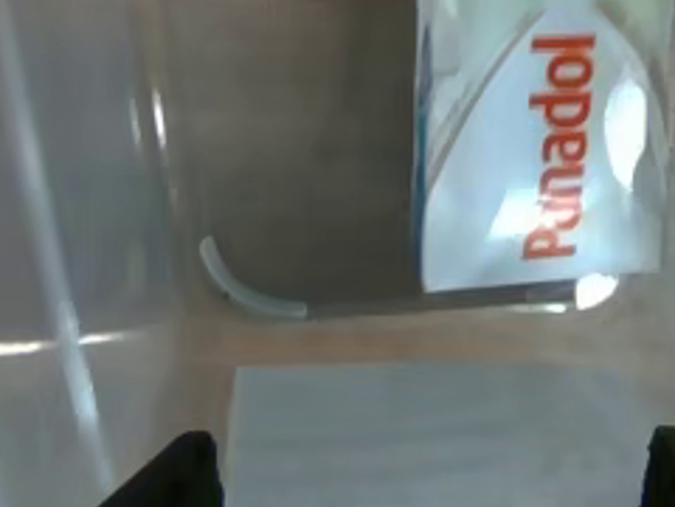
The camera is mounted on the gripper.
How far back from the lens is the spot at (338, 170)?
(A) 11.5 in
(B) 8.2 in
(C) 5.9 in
B
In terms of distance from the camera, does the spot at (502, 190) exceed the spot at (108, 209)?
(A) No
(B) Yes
A
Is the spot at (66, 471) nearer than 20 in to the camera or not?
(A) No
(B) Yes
B
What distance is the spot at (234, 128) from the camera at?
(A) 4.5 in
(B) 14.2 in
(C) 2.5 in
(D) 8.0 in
D
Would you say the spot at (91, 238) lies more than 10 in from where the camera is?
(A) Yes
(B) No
B
